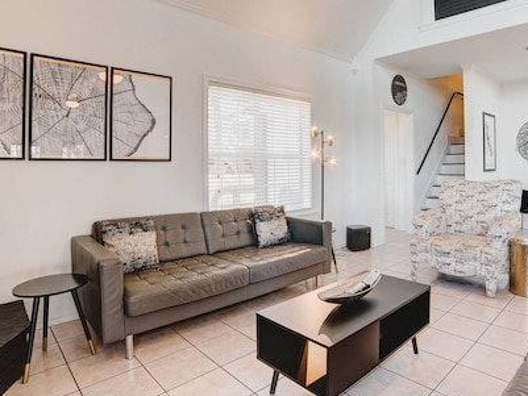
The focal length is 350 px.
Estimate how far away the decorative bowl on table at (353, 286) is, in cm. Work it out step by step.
Opposite edges: (320, 300), (381, 273)
True size ≈ 41.4 cm
Size in the image = sqrt((381 - 320)^2 + (300 - 273)^2) = 67 px
Depth = focal length * true size / size in the image = 350 * 41.4 / 67 = 216.3 cm
